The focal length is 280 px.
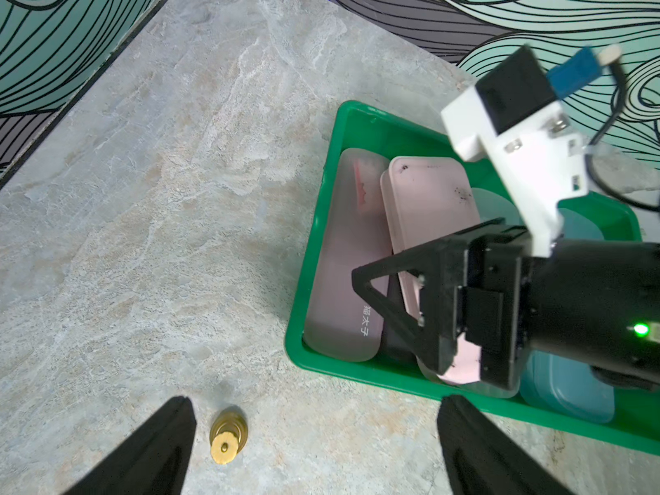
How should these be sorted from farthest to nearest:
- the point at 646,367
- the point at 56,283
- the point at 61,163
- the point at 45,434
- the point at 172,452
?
the point at 61,163
the point at 56,283
the point at 45,434
the point at 646,367
the point at 172,452

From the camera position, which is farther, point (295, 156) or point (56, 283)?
point (295, 156)

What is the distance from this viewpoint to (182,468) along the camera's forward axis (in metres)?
0.084

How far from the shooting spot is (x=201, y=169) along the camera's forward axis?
0.288m

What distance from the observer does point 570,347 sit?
134 mm

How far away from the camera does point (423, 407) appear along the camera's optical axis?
26.9 cm

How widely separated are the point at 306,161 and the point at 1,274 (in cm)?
29.1

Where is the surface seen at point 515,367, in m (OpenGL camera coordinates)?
(0.091, -0.055, -0.140)

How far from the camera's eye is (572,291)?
0.431ft

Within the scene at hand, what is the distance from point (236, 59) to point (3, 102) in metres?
0.238

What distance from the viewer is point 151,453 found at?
0.069 metres

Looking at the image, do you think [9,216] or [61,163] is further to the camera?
[61,163]

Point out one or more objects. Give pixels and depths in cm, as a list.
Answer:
- pink pencil case [428,205]: 27.9 cm

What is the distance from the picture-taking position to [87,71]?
1.020 ft

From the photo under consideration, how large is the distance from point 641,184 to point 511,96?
54.8 cm

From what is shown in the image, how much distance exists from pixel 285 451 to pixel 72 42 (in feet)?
1.481

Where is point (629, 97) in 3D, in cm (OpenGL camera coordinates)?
(47.6, 22.3, -46.3)

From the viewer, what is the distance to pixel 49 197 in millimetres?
244
